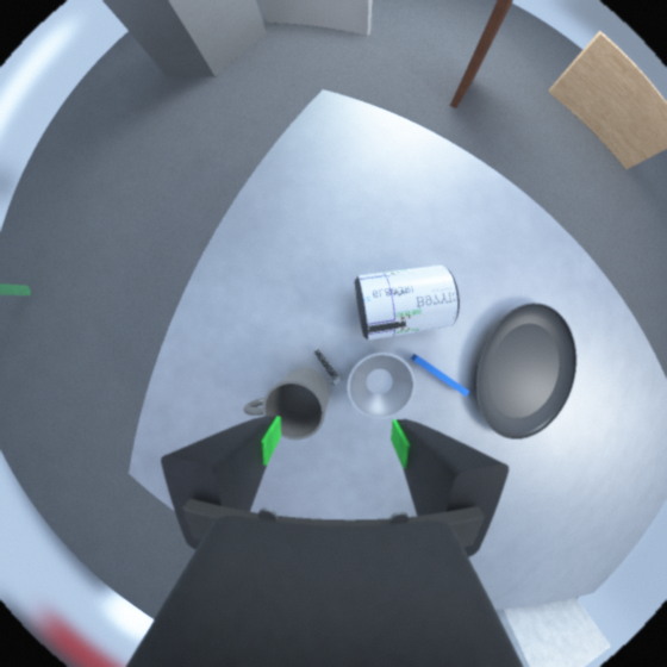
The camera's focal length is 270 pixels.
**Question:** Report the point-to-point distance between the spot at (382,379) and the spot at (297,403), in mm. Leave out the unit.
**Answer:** 119

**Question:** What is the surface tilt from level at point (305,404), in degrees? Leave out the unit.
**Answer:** 0

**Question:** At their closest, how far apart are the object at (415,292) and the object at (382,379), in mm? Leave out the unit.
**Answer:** 18

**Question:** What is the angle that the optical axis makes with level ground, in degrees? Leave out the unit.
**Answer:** 86

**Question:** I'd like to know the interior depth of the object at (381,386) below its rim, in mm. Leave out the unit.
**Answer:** 26

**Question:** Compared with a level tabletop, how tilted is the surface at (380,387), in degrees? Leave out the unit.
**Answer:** 2

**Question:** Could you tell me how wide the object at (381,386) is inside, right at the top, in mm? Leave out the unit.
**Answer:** 78

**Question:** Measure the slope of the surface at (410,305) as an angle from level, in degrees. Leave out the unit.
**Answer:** 9

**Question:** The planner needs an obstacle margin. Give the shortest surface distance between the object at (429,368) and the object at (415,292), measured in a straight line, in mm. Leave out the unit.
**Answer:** 32

